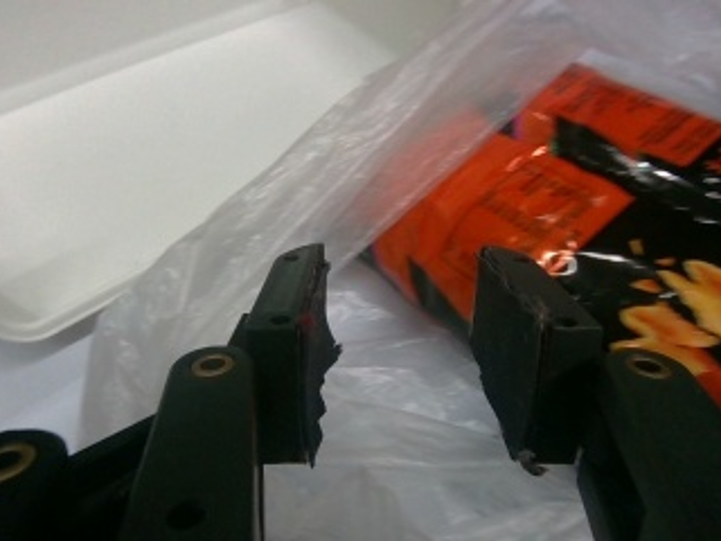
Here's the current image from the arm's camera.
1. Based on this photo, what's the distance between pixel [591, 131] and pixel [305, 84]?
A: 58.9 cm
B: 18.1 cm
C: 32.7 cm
B
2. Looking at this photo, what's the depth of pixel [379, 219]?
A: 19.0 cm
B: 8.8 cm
A
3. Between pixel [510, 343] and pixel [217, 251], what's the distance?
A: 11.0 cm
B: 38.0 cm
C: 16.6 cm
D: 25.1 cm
C
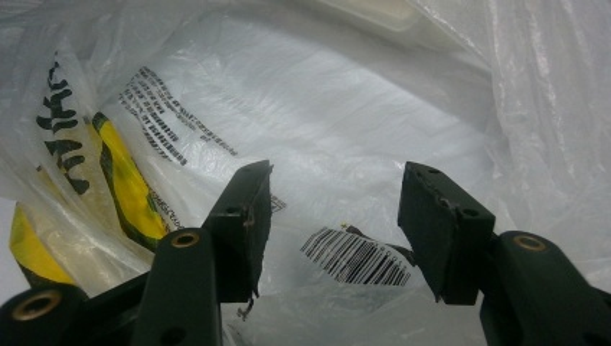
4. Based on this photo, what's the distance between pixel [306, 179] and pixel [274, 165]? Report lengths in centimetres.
1.9 cm
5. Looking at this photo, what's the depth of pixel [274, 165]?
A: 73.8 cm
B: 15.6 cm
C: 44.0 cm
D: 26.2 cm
B
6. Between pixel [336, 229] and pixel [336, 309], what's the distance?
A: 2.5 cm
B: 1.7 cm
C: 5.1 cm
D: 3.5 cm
D
